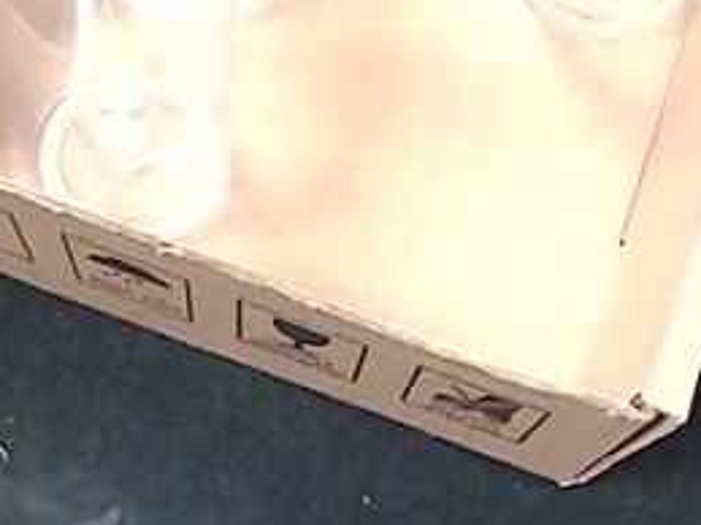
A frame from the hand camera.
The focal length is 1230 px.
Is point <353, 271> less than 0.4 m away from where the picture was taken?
Yes.
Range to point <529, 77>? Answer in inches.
11 in.
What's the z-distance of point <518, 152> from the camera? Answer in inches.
10 in.
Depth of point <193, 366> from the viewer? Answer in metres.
0.24 m.
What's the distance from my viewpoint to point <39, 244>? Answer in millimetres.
221 mm.
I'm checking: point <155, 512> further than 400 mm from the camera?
No.
